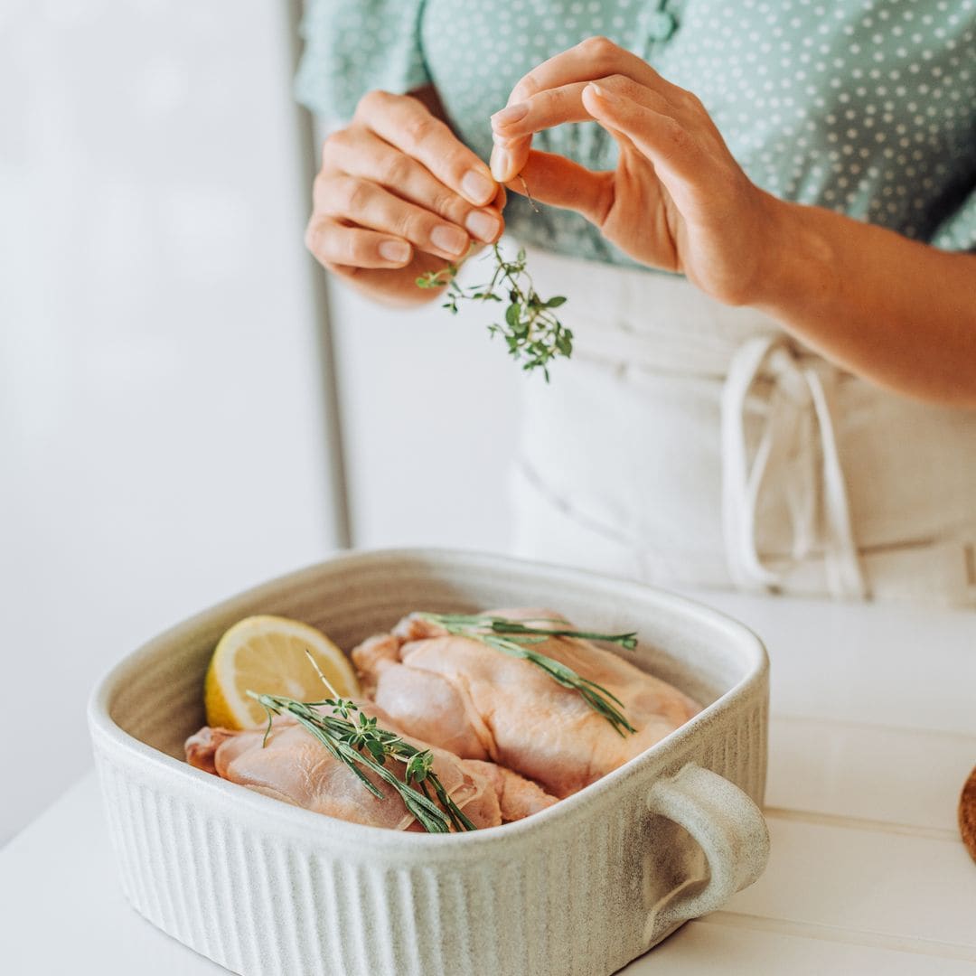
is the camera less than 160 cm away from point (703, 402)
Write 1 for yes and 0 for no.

1

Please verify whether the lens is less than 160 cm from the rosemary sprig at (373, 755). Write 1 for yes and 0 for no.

1

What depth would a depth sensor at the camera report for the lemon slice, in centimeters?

80.8 cm

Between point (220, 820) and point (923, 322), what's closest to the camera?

Point (220, 820)

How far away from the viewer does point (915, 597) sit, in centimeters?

101.2 cm

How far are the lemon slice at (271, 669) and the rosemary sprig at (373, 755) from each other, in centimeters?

13.4 cm

